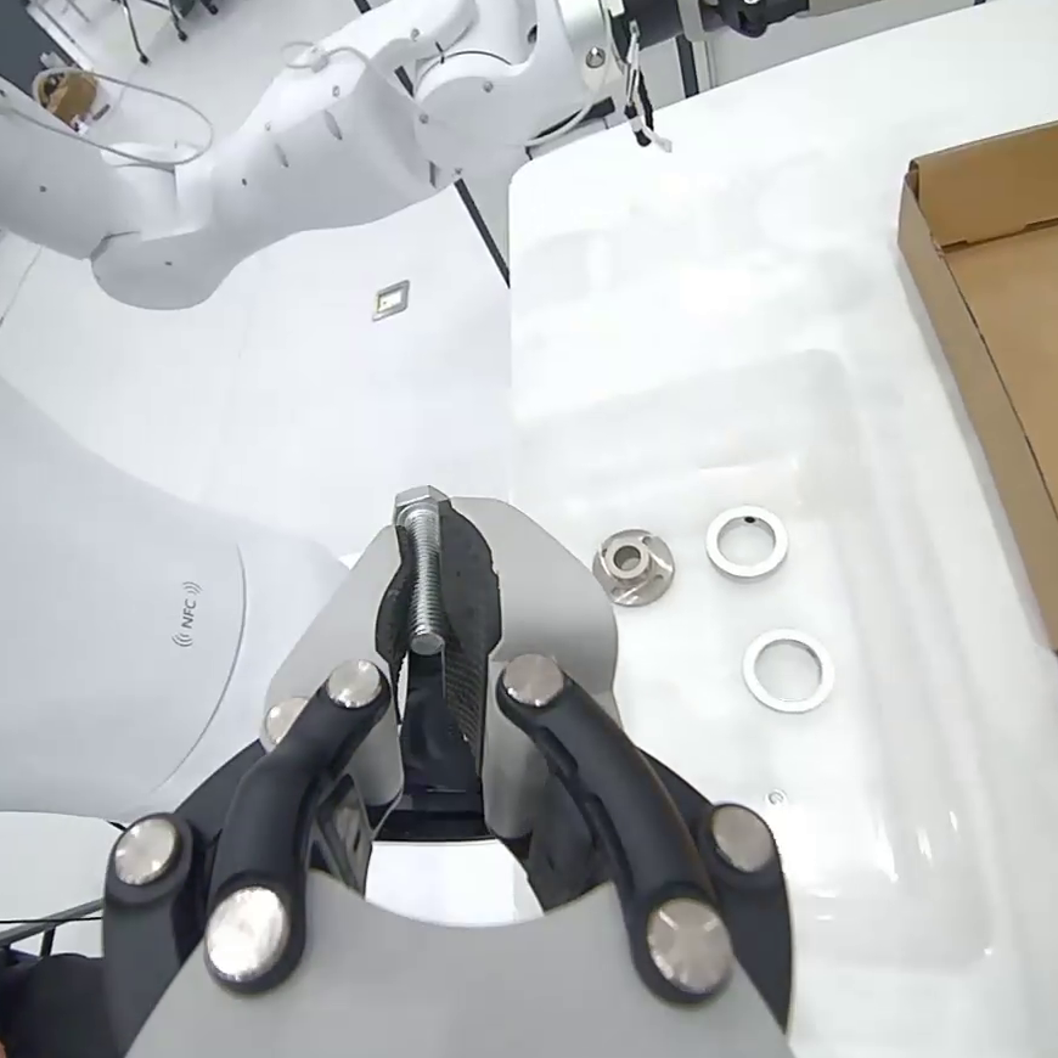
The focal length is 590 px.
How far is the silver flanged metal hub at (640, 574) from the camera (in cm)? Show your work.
Physical size ≈ 5.3 cm
Endpoints: (613, 535), (657, 599)
Size in the image = √((657 − 613)² + (599 − 535)²) = 78 px
Depth = focal length × physical size ÷ size in the image = 590 × 5.3 ÷ 78 = 40.1 cm
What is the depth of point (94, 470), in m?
0.326
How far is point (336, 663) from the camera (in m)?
0.094
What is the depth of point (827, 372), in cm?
40.5
